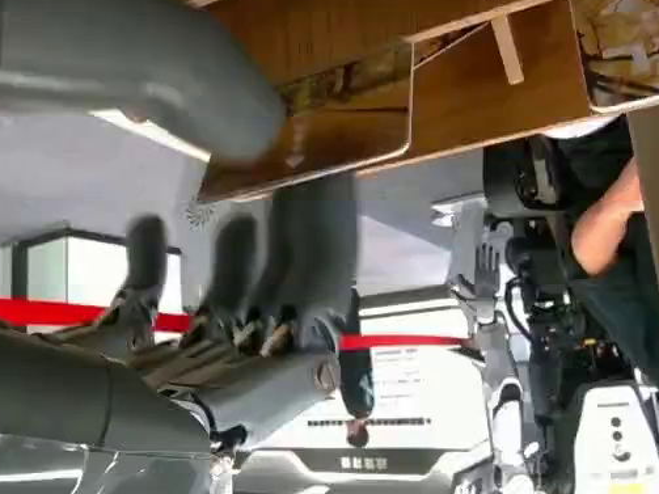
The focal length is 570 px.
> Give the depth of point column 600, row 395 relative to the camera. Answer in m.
1.813
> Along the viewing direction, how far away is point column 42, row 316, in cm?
103.6
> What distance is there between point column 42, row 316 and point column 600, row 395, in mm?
1615
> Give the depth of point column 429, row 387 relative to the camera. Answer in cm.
668.8
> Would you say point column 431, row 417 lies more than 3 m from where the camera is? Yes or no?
yes
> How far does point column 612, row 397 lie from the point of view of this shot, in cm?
181.1
